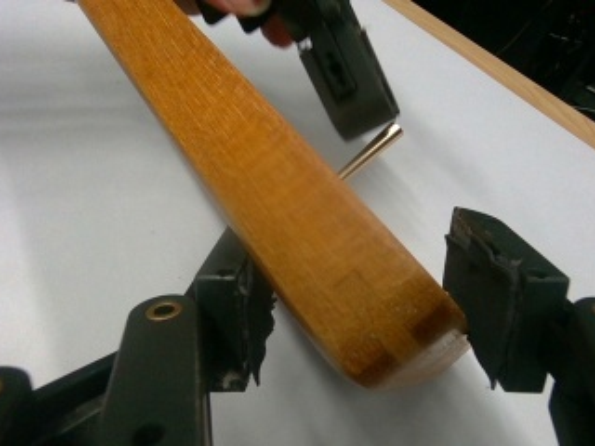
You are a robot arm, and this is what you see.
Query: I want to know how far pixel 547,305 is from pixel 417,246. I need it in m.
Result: Just about 0.133 m.
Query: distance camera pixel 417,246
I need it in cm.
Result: That's 20.3 cm.
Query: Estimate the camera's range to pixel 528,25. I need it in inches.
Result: 46.5 in from the camera.
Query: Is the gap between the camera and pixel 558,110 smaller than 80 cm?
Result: Yes
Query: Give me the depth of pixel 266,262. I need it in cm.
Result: About 8.3 cm.
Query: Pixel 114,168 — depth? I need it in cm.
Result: It's 21.0 cm away.
